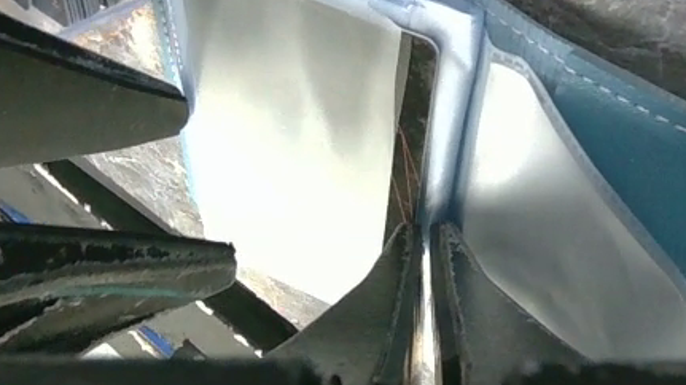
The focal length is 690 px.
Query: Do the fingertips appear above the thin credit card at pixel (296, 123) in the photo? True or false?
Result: False
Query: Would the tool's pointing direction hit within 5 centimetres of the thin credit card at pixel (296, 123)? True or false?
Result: True
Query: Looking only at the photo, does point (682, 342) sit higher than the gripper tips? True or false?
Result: False
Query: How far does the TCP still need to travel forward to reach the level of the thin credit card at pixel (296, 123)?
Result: 2.2 centimetres
